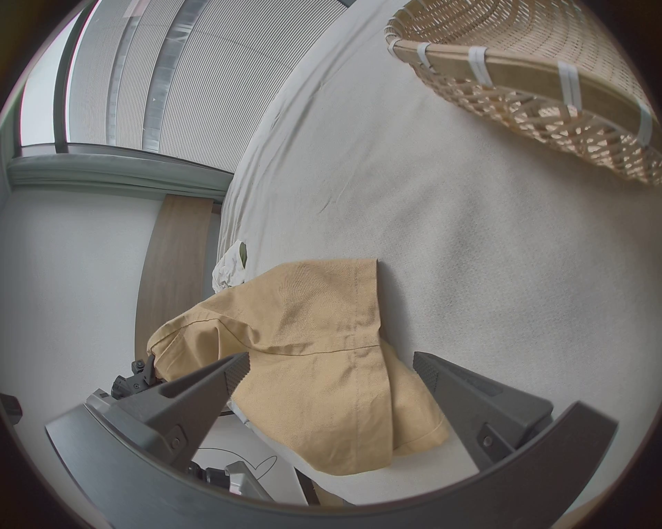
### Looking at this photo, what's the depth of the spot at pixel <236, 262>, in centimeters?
55.0 cm

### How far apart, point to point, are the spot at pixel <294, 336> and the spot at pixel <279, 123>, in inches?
24.5 in

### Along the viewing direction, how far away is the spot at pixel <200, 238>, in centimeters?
106.8 cm

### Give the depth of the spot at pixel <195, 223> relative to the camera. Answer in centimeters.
108.6 cm

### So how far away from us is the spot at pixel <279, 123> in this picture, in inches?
18.6 in

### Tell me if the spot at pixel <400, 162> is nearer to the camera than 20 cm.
yes

